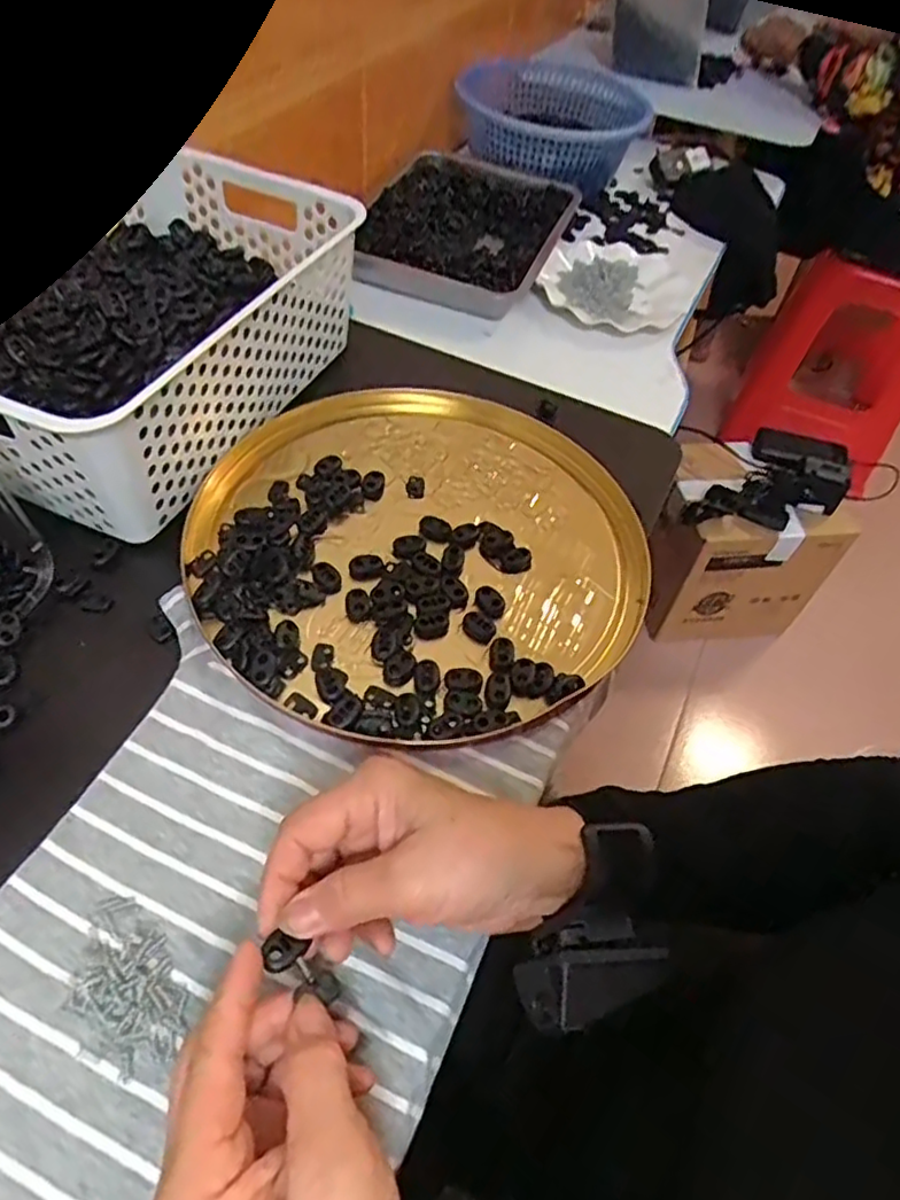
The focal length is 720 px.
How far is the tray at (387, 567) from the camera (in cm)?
47.7
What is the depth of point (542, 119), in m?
1.010
